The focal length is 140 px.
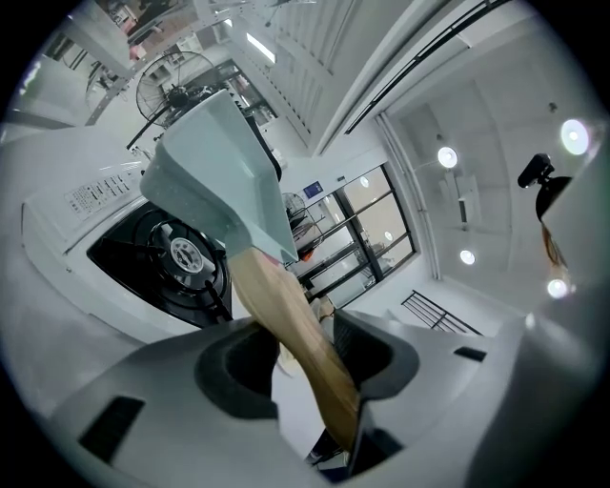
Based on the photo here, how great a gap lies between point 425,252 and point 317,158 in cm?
493.6

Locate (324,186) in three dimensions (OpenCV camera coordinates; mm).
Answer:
(464, -1414, 3472)

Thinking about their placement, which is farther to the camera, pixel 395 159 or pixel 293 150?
pixel 395 159

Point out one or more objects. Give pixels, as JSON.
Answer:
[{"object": "burner", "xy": [179, 254]}]

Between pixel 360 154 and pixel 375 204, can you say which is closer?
pixel 360 154

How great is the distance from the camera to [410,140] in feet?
11.059

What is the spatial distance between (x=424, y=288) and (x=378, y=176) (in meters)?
4.500

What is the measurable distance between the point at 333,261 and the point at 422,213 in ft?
10.765

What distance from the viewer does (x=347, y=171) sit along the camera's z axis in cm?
350.9

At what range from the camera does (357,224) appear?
4122 millimetres

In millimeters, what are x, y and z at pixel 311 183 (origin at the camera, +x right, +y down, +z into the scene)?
(126, -1452, 3392)

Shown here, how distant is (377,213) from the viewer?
4.229m

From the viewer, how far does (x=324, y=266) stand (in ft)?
13.976

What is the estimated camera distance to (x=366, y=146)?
3446 mm

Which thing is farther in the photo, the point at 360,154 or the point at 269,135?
the point at 360,154

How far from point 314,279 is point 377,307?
2589 mm

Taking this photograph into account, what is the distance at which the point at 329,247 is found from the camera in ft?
13.712

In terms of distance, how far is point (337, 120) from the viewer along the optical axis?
1.870 m
